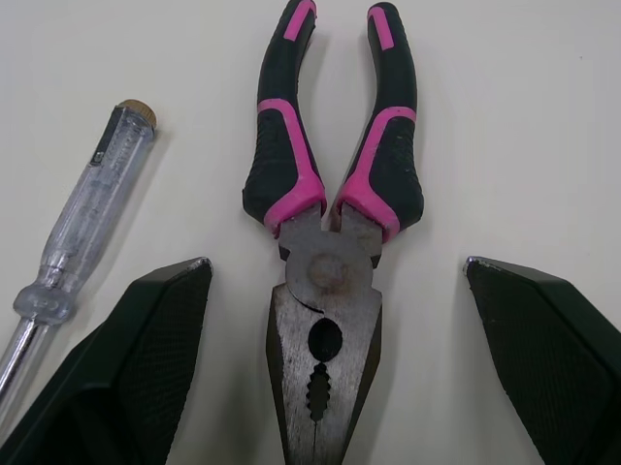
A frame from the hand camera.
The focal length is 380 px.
What's the depth to the point at <490, 343>? -> 9.2 cm
what is distance of the point at <100, 278> to the camera -> 10.2 cm
What's nearer the camera in this picture, the point at <266, 77> or the point at <158, 442>? -> the point at <158, 442>
Give the depth of the point at <288, 94> relative to the camera. -> 11.8 cm
Range to the point at <290, 412>? -> 7.5 cm
The point at <346, 108> — depth? -> 13.2 cm
Checking: how far is the point at <158, 442> from the point at <100, 278>? -> 5.2 cm
